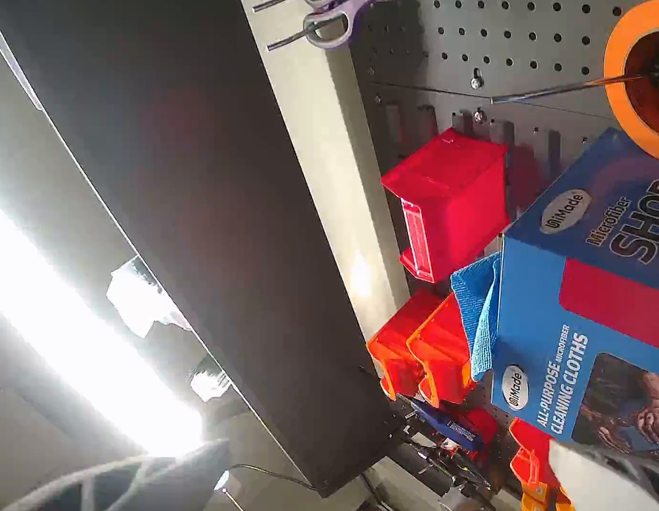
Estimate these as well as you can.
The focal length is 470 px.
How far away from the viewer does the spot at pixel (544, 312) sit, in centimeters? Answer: 28.0
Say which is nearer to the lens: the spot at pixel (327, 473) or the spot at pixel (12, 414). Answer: spot at pixel (327, 473)
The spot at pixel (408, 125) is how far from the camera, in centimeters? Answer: 57.6
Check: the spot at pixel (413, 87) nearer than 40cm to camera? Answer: No
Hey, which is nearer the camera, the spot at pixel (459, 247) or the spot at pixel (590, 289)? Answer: spot at pixel (590, 289)
